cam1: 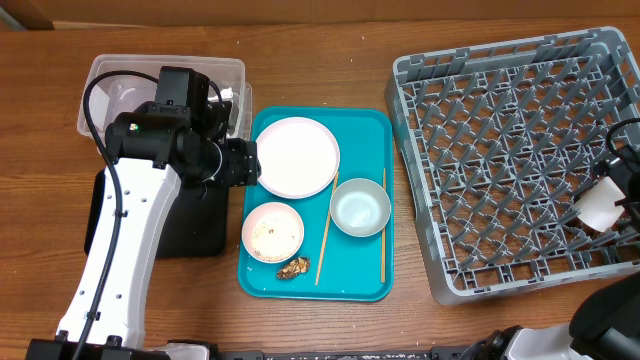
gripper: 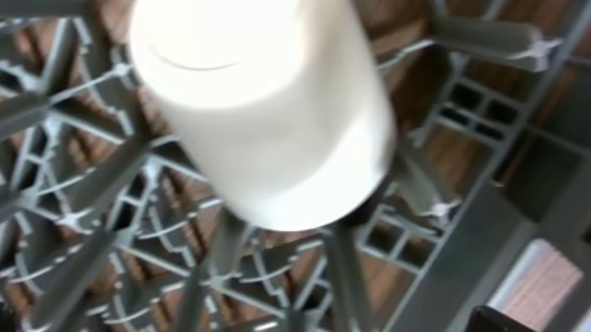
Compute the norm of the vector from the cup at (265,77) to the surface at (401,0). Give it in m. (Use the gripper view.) approx 0.124 metres
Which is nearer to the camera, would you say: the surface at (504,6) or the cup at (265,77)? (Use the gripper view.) Should be the cup at (265,77).
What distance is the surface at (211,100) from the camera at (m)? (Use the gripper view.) Somewhere near 0.122 metres.
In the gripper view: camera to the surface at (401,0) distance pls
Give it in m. The depth is 0.219 metres.
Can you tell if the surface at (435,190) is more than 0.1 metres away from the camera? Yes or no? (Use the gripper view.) yes
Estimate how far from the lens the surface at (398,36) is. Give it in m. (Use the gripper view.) Looks like 0.223 metres.
